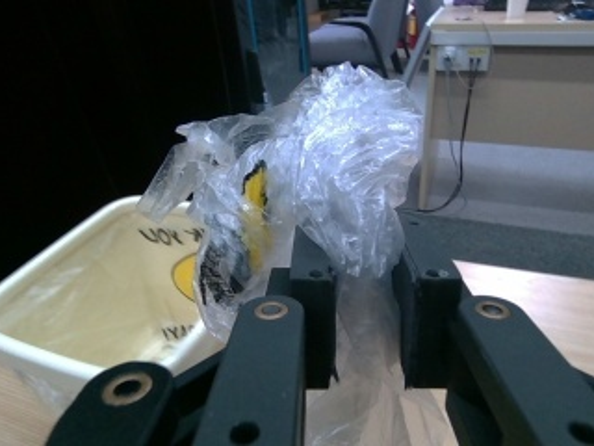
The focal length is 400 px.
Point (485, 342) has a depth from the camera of 6.0 cm.
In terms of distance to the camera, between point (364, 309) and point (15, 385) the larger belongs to point (15, 385).
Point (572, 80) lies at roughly 124.9 cm from the camera.
